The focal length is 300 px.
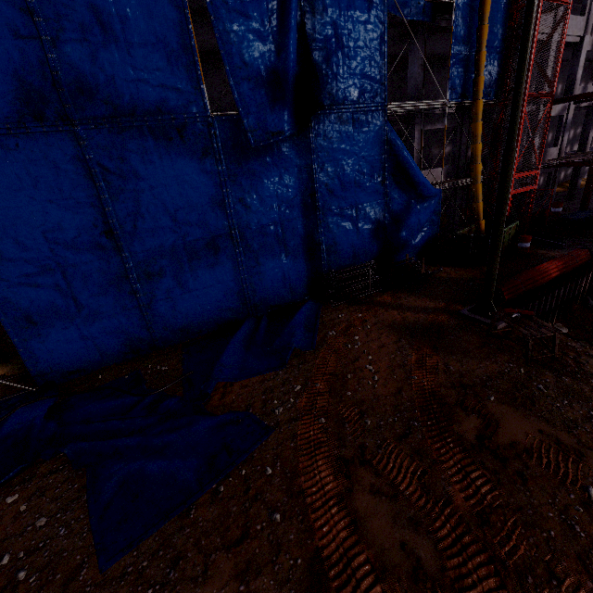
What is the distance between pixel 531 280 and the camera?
40.4 feet

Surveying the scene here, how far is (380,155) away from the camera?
13953mm

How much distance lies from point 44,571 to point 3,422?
5470 millimetres

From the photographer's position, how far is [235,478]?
21.5 ft

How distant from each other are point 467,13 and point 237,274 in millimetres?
16092

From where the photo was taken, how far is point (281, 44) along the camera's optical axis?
10328 mm

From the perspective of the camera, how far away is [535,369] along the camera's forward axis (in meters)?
8.47

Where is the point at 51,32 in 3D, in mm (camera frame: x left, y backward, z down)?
(6613, -8000, -7113)

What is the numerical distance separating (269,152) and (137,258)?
636cm

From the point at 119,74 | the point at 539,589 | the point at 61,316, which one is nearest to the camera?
the point at 539,589

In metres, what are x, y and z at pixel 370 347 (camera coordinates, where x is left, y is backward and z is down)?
(-2.58, -10.37, 1.80)

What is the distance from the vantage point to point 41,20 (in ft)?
25.8

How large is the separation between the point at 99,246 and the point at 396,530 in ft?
37.1

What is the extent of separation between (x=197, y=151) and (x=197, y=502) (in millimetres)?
10431

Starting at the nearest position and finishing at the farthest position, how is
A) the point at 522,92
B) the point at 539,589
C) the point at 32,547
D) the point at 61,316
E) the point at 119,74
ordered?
the point at 539,589, the point at 32,547, the point at 522,92, the point at 119,74, the point at 61,316

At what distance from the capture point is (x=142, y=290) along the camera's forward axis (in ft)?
36.2

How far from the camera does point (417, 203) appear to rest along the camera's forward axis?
15.8m

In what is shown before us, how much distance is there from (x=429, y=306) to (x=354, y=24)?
37.9ft

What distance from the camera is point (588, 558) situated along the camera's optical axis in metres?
4.67

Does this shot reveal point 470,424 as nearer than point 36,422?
Yes

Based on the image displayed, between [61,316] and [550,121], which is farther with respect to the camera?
[550,121]

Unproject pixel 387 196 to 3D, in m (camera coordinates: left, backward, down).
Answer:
(-4.57, -14.84, -4.98)

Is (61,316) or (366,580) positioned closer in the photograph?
(366,580)
